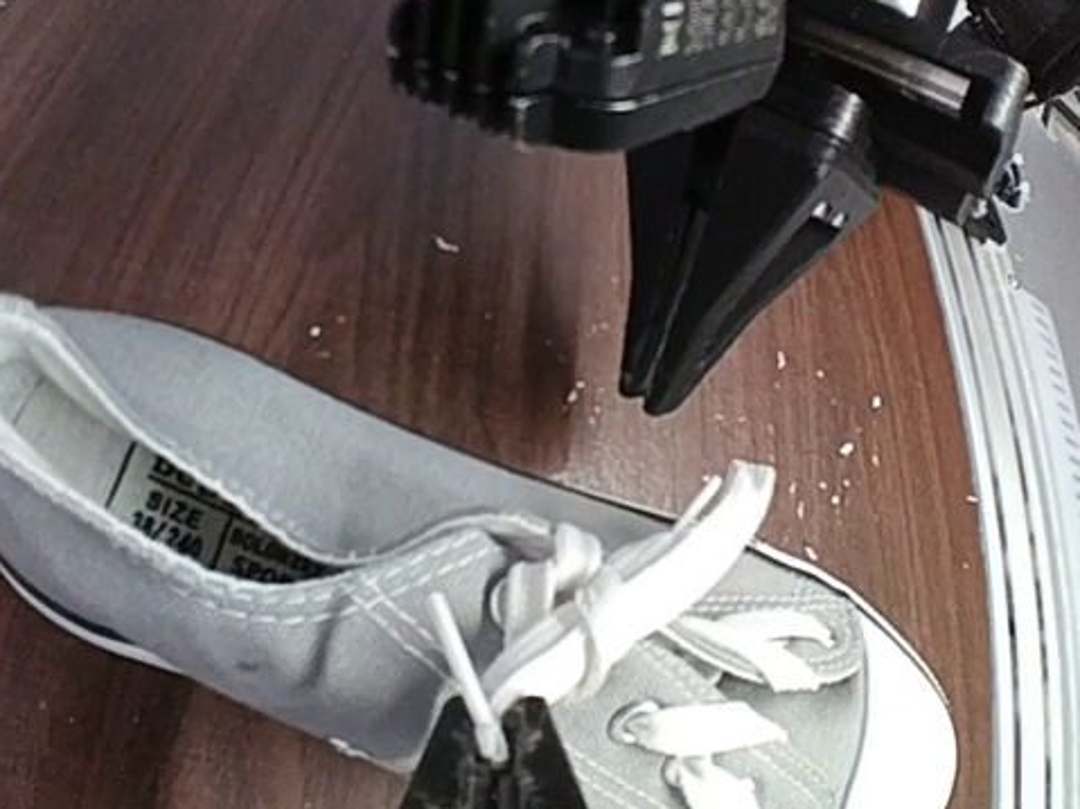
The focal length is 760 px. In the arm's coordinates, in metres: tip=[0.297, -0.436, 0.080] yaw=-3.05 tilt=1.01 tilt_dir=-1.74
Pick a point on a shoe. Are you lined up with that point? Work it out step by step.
Shoe: at (219, 523)
Where the gripper would land if it went straight down: (373, 731)
Error right in the image ≈ -0.038 m
Error up in the image ≈ 0.033 m
Image right, in the arm's axes = (cos(yaw), sin(yaw)) = (cos(-3.05), sin(-3.05)) = (-0.996, -0.091)
Image up, in the arm's axes = (-sin(yaw), cos(yaw)) = (0.091, -0.996)
Move = error right × image right + error up × image up = -0.038 × (-0.996, -0.091) + 0.033 × (0.091, -0.996) = (0.041, -0.029) m
Goal = tip + move = (0.297, -0.436) + (0.041, -0.029) = (0.338, -0.465) m
Distance to move = √(0.041² + (-0.029)²) = 0.050 m
Lined up (within 0.02 m)? 0.050 ≥ 0.02, so no
